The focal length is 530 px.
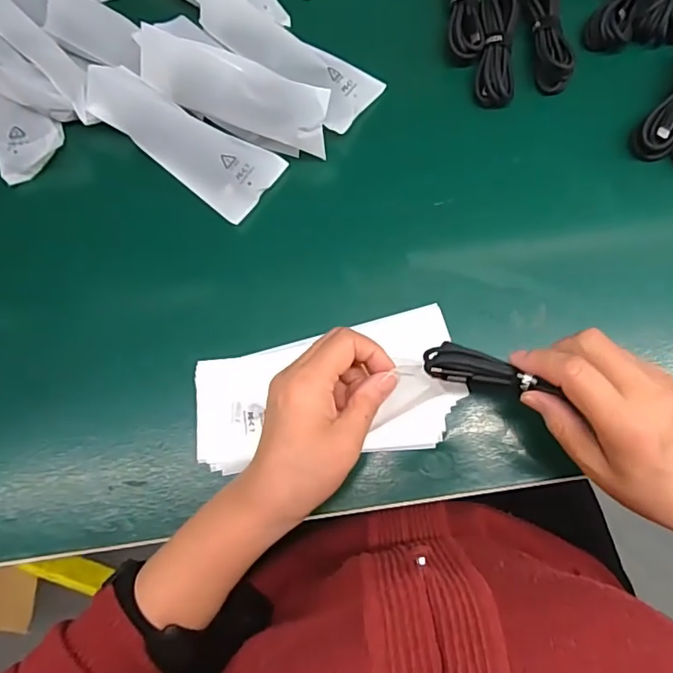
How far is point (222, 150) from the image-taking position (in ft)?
1.344

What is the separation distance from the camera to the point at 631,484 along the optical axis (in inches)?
10.76

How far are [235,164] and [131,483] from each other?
0.802 ft

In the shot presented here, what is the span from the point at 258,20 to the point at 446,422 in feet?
1.131

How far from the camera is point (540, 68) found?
41.0 centimetres

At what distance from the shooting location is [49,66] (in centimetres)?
42.8

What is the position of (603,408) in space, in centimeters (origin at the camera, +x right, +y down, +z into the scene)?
(14.2, 3.7, 26.7)

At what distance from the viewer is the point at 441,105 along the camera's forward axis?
0.412 metres

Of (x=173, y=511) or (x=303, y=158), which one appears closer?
(x=173, y=511)

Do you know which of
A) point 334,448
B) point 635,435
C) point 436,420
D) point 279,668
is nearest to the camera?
point 279,668

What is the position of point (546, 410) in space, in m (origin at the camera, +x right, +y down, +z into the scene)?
(0.124, 0.042, 0.299)

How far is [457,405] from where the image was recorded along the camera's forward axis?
1.219 ft

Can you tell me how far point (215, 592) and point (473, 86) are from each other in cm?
40.9

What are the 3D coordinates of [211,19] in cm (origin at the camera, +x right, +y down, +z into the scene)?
(-9.9, -25.8, 42.8)

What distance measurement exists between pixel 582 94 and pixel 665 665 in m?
0.395

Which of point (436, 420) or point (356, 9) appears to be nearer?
point (436, 420)

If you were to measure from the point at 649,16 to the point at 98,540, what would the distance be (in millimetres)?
577

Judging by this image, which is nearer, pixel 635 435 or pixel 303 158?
pixel 635 435

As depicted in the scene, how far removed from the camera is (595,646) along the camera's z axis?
0.667ft

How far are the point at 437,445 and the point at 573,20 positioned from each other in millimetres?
380

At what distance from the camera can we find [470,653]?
0.207 metres

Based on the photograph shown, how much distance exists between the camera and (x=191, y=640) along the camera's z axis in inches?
12.40

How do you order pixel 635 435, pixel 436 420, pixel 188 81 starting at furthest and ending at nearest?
pixel 188 81, pixel 436 420, pixel 635 435
